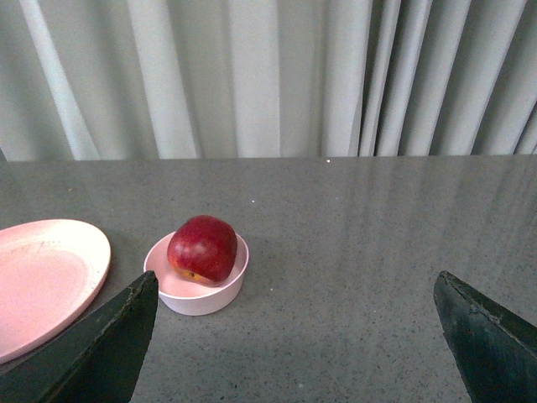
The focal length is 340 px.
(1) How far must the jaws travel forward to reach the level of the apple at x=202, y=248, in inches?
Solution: 8.5 in
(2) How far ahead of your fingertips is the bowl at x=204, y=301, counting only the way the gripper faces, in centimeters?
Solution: 18.0 cm
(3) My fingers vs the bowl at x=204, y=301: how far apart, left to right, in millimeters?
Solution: left: 77 mm
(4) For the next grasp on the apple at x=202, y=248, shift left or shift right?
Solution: left
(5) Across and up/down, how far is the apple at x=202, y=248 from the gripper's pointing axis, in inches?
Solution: left: 3.2 in; down: 6.0 in
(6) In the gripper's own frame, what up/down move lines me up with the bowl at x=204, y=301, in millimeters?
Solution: down: 197 mm
